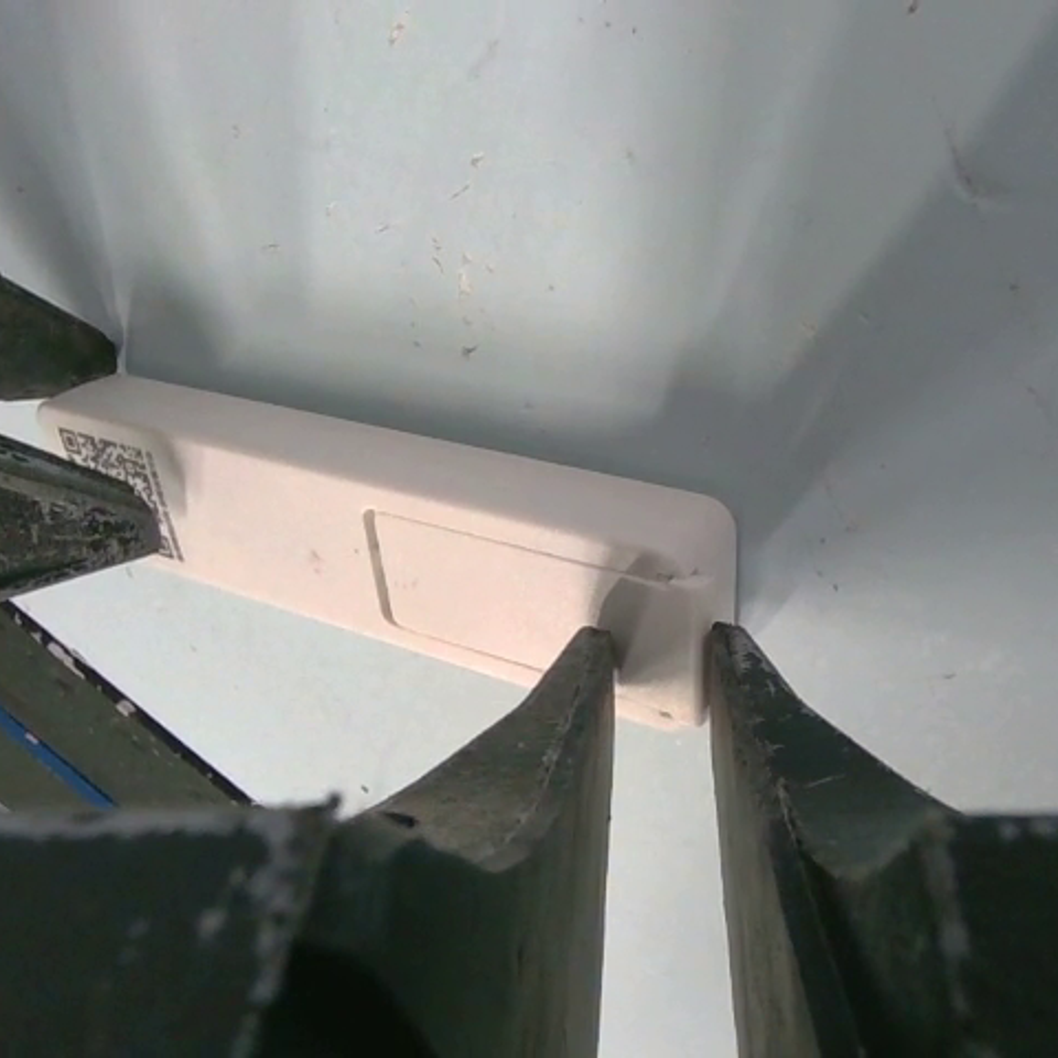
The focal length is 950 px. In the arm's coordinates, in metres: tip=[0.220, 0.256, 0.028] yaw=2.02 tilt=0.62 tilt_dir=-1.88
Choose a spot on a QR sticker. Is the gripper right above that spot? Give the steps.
QR sticker: pixel (124, 461)
Spot straight below the gripper: (663, 641)
Offset right in the picture ≈ -0.116 m
Offset up in the picture ≈ 0.011 m
Picture right, in the arm's axes = (cos(yaw), sin(yaw)) = (cos(2.02), sin(2.02)) = (-0.434, 0.901)
Picture up, in the arm's axes = (-sin(yaw), cos(yaw)) = (-0.901, -0.434)
Move = offset right * picture right + offset up * picture up = -0.116 * (-0.434, 0.901) + 0.011 * (-0.901, -0.434) = (0.040, -0.109) m
Goal = tip + move = (0.220, 0.256) + (0.040, -0.109) = (0.260, 0.147) m
Distance to move = sqrt(0.040^2 + (-0.109)^2) = 0.116 m
Lined up (within 0.02 m)? 0.116 >= 0.02, so no
